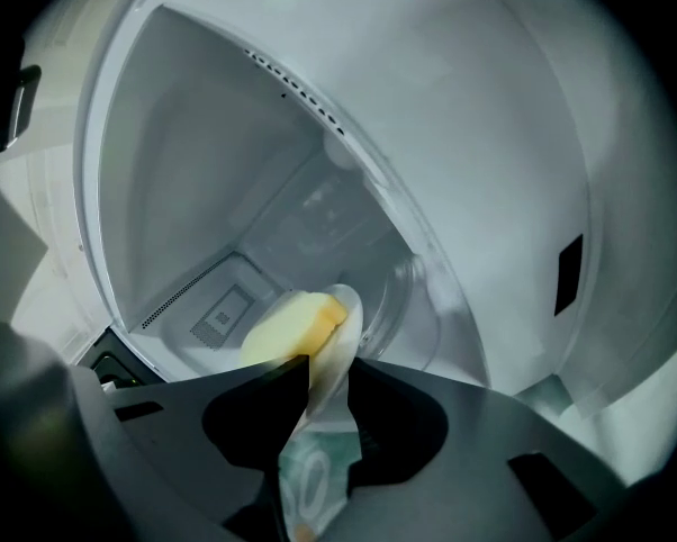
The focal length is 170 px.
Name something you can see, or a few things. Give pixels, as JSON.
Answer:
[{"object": "glass turntable", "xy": [413, 285]}, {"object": "plate", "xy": [341, 333]}]

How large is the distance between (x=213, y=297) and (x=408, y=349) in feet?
1.042

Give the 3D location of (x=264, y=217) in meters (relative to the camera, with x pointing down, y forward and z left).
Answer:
(-0.102, 0.298, 0.139)

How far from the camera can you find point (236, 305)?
0.301 meters

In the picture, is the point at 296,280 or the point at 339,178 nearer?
the point at 339,178

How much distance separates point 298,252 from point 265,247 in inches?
2.84

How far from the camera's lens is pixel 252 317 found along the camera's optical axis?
0.310m

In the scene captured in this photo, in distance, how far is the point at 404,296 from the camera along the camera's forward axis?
13.1 centimetres

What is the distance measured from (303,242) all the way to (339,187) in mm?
121

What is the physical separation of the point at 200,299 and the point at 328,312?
10.39 inches

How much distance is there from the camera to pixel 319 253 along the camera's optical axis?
0.323 meters

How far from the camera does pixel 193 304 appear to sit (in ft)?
0.731

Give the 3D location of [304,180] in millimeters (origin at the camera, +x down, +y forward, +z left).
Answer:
(-148, 256, 55)

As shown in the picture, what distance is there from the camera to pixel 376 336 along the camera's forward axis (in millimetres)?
125

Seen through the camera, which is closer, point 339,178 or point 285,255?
point 339,178

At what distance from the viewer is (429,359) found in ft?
0.286

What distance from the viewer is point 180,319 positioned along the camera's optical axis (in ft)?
0.628

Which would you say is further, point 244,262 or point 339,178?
point 244,262
